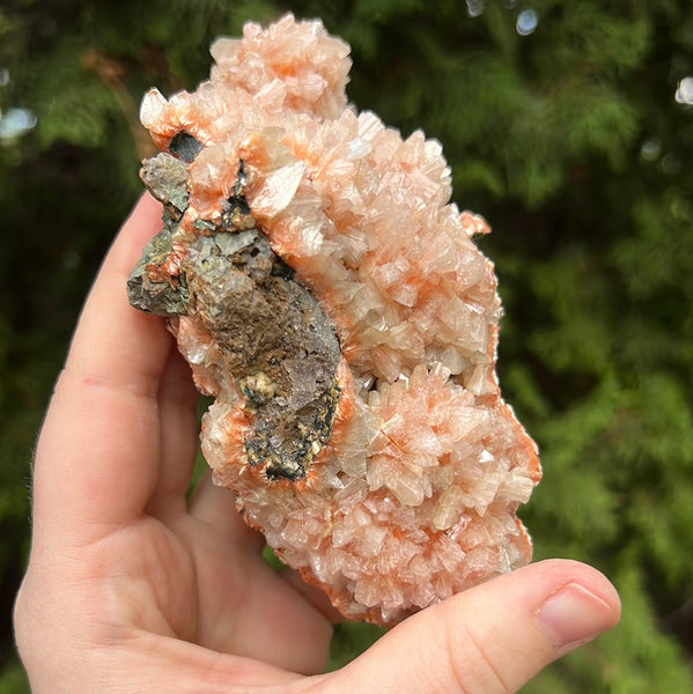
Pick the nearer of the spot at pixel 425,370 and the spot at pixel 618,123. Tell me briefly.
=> The spot at pixel 425,370 is the nearer one.
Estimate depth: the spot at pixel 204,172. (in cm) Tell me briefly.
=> I'd say 19.5 cm.
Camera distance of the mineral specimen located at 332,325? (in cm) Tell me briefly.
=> The camera is 20.6 cm from the mineral specimen located at 332,325.
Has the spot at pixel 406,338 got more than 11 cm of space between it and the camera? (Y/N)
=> Y.
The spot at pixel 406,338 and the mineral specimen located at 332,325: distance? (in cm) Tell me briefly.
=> It comes to 1.6 cm.
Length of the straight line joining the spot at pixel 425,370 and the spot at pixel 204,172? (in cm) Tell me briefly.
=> Looks like 5.5 cm.
